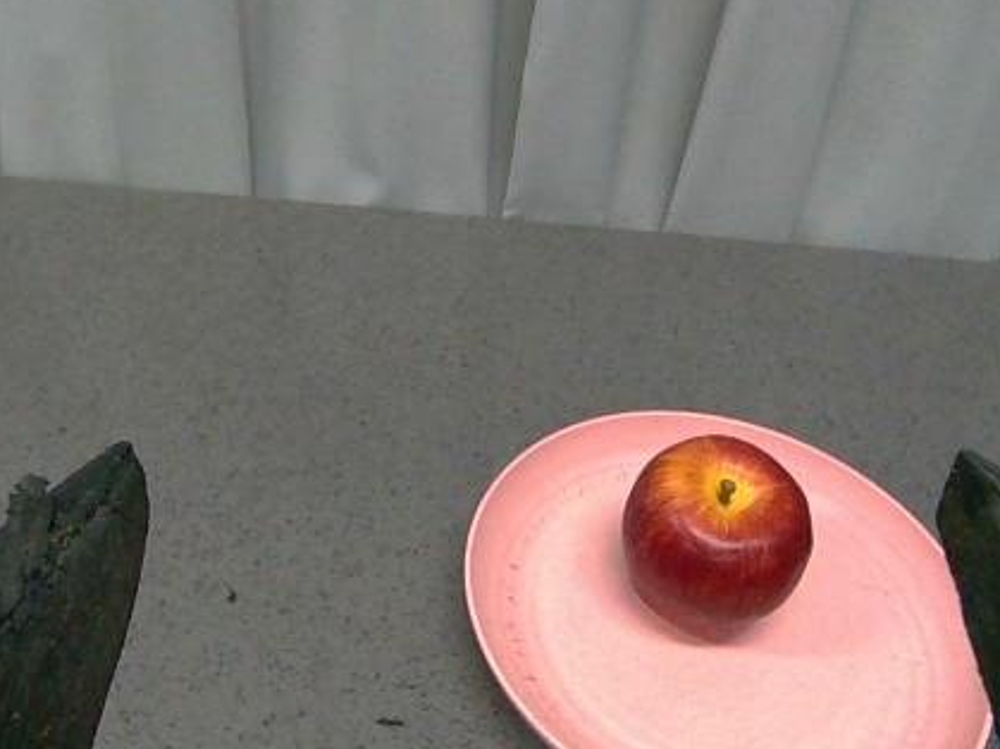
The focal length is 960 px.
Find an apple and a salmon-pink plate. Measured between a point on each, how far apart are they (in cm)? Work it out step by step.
Apple: at (717, 516), depth ~ 39.5 cm
Salmon-pink plate: at (822, 731), depth ~ 38.6 cm
Difference across the image ~ 9.6 cm
Depth difference = 39.5 - 38.6 = 0.9 cm
Straight-line distance = sqrt(difference across the image**2 + depth difference**2) = sqrt(9.6**2 + 0.9**2) = 9.6 cm
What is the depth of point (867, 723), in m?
0.389
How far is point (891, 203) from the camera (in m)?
0.725
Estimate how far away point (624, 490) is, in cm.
48.8
